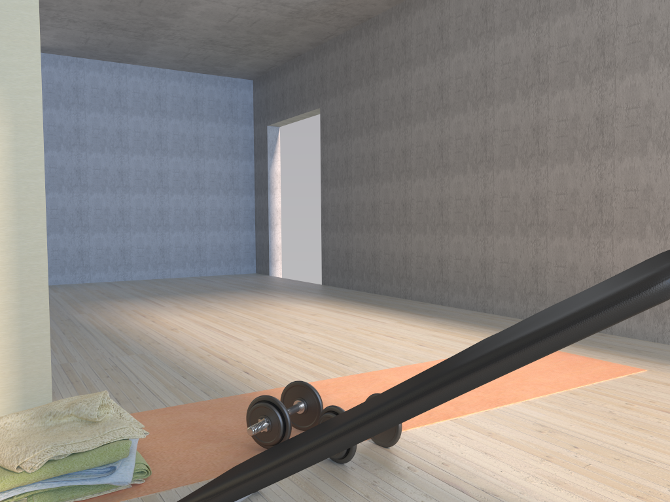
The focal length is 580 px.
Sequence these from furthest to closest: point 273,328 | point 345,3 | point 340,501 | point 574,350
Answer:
point 345,3 → point 273,328 → point 574,350 → point 340,501

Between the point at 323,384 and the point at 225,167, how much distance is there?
595 centimetres

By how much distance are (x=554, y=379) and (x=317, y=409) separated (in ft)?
4.18

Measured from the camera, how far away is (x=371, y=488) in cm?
160

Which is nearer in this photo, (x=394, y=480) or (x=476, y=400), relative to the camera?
(x=394, y=480)

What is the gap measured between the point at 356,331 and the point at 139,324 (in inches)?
63.5

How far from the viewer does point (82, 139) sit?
7.13 metres

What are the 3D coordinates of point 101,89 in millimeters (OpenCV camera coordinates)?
(-2913, -2016, 7225)

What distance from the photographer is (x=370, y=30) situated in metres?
5.81

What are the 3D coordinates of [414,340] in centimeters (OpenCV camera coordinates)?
(49, 55, 357)

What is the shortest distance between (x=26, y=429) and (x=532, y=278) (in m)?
3.48

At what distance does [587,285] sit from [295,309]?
2281 mm

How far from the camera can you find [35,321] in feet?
7.30

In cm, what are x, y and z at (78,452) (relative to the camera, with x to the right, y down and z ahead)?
(-68, 53, 154)

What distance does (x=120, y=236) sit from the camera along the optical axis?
7.41m

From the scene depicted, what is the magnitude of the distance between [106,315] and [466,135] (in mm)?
3254

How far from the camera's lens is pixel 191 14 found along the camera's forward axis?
18.5 ft

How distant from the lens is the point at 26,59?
2175 millimetres

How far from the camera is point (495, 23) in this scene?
4434 millimetres

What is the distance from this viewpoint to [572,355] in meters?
3.15

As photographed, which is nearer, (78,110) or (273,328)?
(273,328)

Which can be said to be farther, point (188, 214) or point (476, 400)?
point (188, 214)

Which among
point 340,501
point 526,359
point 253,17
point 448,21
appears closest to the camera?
point 526,359
